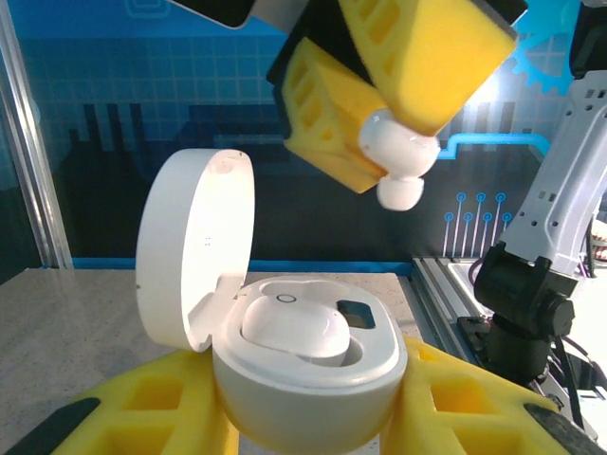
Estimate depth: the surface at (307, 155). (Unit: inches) 4.8 inches
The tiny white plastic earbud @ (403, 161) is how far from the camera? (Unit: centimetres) 9.1 centimetres
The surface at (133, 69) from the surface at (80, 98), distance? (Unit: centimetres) 11.6 centimetres
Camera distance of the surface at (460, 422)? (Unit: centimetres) 6.4 centimetres
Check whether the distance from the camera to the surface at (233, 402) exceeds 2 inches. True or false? True
